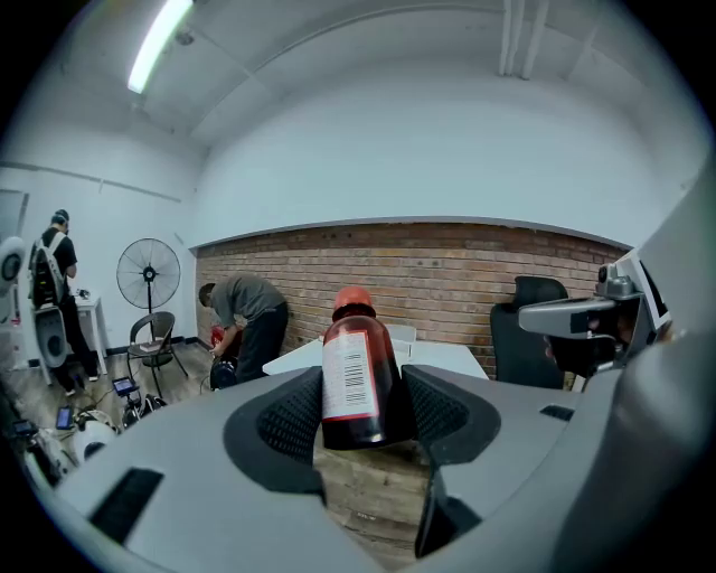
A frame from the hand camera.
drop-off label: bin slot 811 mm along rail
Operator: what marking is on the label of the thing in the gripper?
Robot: a black barcode on white
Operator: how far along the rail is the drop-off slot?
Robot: 811 mm
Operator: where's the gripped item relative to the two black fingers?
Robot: between the two fingers
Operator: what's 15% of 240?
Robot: 15% of 240 is 36.
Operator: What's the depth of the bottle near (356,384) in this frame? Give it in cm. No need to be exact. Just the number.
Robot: 8
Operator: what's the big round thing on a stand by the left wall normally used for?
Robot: It's a fan, used to move air and cool the room.
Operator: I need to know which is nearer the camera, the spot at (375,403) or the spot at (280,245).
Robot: spot at (375,403)
